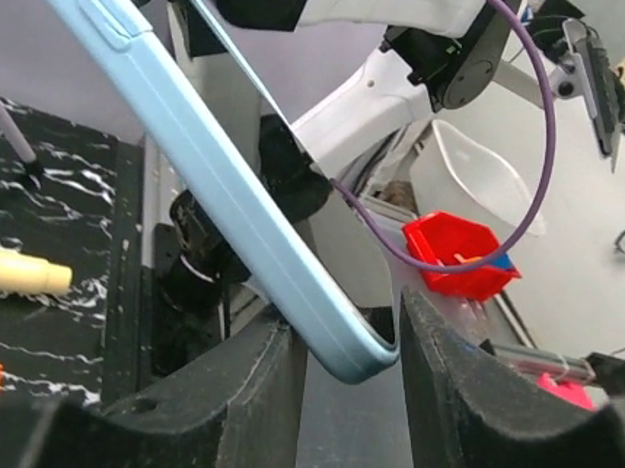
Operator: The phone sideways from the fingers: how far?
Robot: Around 3.1 centimetres left.
